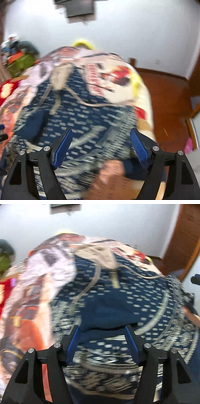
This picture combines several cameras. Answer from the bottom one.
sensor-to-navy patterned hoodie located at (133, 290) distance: 31.4cm
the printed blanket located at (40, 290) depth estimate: 31.9cm
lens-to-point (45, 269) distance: 41.5cm
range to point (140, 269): 35.4cm
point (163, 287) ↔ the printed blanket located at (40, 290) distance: 48.5cm
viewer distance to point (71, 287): 32.8cm
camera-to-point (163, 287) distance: 31.1cm
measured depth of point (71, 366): 18.6cm
